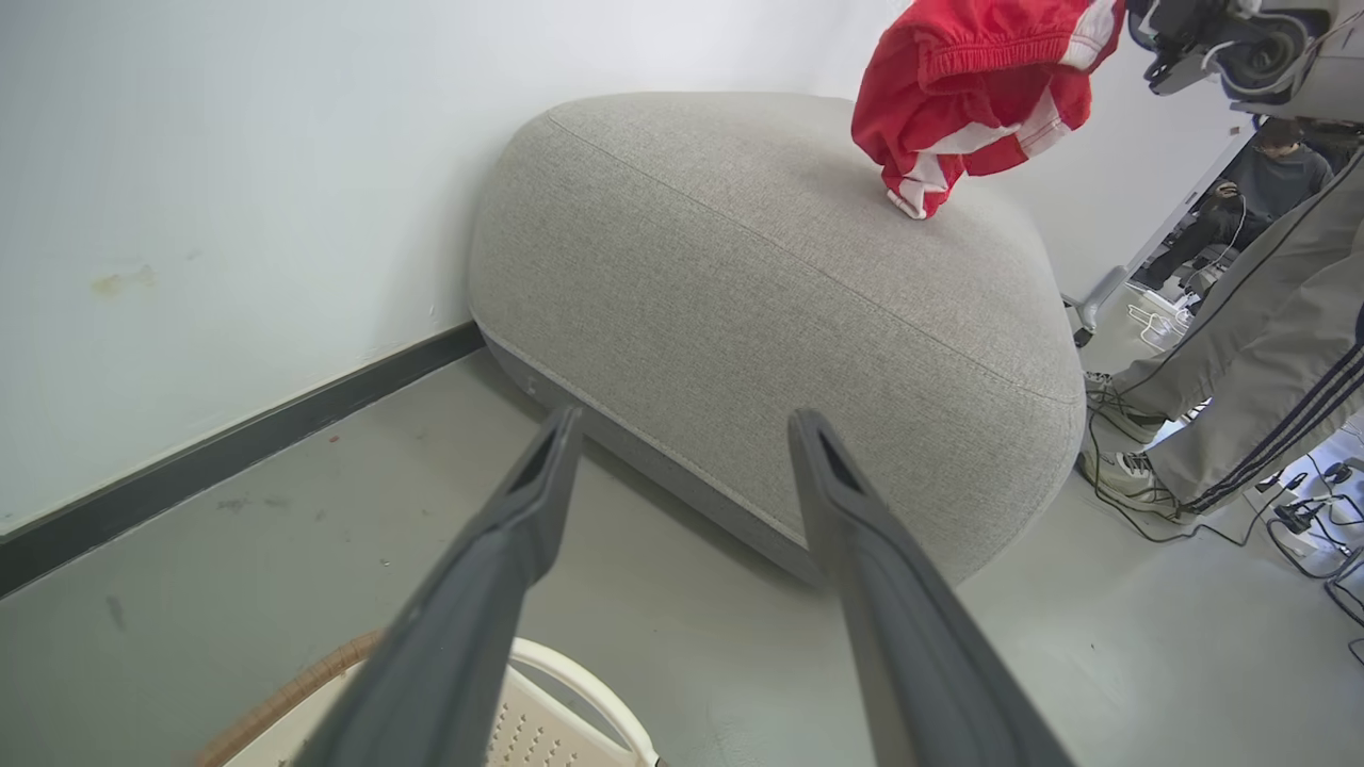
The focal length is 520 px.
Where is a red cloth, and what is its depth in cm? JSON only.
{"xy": [973, 97], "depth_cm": 37.0}
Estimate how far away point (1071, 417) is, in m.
0.38
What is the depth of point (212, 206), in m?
0.32
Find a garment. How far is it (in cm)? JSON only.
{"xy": [1243, 371], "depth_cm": 80.5}
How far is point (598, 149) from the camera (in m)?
0.42
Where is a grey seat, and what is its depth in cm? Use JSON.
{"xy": [712, 291], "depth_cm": 40.3}
